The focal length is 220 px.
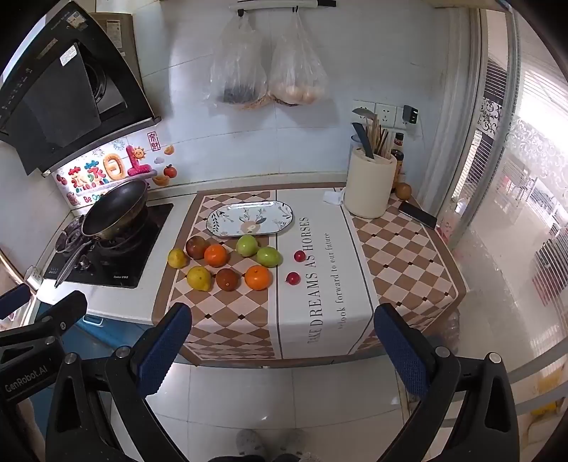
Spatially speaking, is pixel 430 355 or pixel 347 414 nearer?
pixel 430 355

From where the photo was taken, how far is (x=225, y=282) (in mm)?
502

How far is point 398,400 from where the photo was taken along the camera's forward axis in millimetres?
851

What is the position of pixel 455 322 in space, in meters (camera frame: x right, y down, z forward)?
(0.869, 0.405, 0.785)

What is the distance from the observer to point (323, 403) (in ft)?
2.967

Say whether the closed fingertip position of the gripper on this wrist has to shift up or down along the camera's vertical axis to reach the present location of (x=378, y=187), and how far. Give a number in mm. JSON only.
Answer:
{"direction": "up", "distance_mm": 201}

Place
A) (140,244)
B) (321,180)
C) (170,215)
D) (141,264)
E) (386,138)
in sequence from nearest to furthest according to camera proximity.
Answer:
(386,138), (141,264), (140,244), (170,215), (321,180)

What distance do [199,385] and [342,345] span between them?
90.9 cm

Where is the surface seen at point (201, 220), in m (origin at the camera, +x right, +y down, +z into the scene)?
(-0.280, -0.073, 0.723)

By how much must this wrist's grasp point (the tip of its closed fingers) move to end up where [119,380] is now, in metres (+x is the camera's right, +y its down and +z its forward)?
(-0.058, 0.012, -0.080)

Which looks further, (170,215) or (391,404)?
(391,404)

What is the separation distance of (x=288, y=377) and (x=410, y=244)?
91.4cm

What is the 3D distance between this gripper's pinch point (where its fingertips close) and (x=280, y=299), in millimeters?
394

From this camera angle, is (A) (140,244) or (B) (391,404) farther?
(B) (391,404)

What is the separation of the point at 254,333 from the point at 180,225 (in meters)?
0.462

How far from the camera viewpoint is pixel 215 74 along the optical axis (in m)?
0.440

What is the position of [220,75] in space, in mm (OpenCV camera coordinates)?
(-165, -443, 444)

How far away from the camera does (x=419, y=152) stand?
0.732 m

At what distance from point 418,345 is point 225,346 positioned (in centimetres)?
58.1

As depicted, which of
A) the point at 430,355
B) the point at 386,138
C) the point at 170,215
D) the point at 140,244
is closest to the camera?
the point at 430,355

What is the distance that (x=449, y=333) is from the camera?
808 millimetres

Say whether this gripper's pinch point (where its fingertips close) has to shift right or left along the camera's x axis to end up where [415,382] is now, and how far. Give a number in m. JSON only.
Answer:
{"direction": "right", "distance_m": 0.051}

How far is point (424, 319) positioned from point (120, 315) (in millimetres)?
892

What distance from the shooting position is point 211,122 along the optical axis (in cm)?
65.1

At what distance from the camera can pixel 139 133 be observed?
2.087ft

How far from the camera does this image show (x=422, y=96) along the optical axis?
1.825 feet

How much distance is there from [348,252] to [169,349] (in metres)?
0.569
